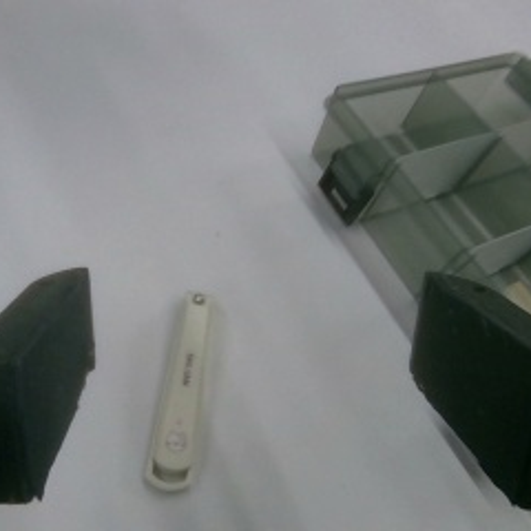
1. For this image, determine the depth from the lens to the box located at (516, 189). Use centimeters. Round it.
about 22 cm
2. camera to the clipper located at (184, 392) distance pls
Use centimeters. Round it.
about 17 cm
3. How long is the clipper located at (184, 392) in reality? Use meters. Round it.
about 0.07 m
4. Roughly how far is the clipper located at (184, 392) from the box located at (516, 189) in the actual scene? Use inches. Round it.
about 7 in
